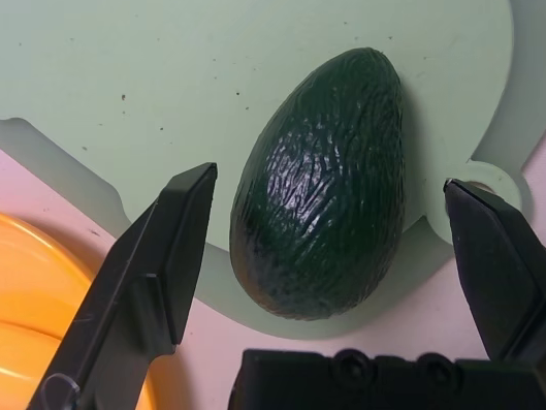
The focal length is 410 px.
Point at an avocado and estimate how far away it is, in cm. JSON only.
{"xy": [320, 184], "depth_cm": 12.2}
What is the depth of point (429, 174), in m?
0.163
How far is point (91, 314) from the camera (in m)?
0.070
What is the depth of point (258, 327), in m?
0.197
